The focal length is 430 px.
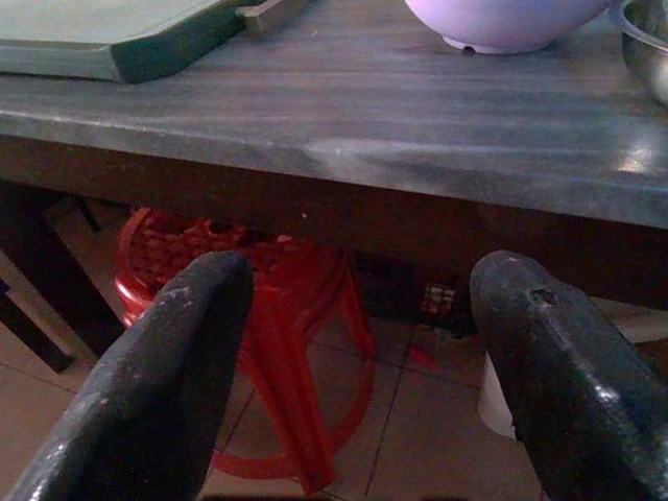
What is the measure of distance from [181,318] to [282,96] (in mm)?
198

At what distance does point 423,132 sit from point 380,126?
21 mm

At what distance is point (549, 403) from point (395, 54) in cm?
25.1

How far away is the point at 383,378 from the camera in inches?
33.42

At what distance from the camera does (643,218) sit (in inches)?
6.64

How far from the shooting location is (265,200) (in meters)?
0.244

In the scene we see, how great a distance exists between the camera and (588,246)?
0.187 m

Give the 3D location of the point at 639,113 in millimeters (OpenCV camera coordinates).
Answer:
(140, -64, 196)

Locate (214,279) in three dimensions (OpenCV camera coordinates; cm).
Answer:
(-2.3, 0.5, 8.1)

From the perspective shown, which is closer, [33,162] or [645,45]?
[645,45]

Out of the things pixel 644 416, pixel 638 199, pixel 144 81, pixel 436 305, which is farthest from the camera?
pixel 436 305

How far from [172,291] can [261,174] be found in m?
0.160

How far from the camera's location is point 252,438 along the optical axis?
32.48 inches

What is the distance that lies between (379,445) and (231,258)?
0.774 m

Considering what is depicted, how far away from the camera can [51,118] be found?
0.253 meters

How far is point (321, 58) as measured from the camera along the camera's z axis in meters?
0.276

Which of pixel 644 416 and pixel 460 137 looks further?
pixel 460 137

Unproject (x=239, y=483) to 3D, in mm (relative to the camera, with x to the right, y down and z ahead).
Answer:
(-177, 420, 767)

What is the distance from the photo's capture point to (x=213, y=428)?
0.073 m

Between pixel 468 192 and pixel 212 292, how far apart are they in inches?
5.49

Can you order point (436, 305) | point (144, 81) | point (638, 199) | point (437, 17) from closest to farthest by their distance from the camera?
point (638, 199) < point (437, 17) < point (144, 81) < point (436, 305)

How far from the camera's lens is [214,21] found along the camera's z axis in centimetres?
31.0

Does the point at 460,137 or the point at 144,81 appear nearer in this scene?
the point at 460,137
